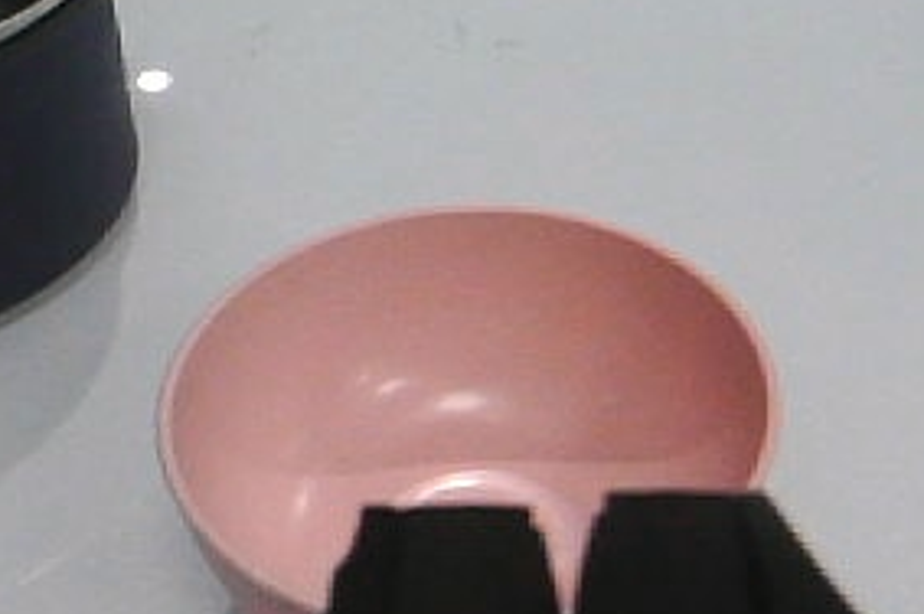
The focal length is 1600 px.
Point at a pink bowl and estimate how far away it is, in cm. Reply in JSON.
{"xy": [497, 357], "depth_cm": 40.9}
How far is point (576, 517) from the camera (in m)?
0.387
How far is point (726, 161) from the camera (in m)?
0.528
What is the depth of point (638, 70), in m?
0.577
